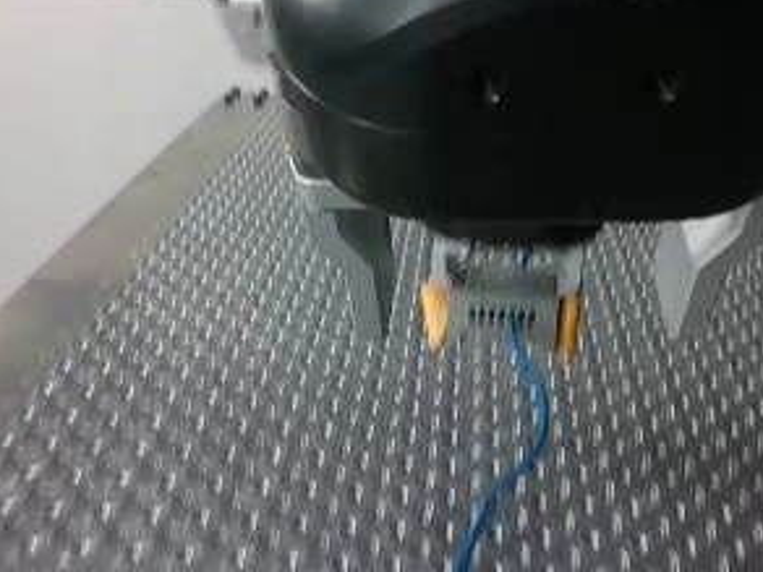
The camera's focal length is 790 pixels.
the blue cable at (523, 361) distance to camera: 42.1 cm.
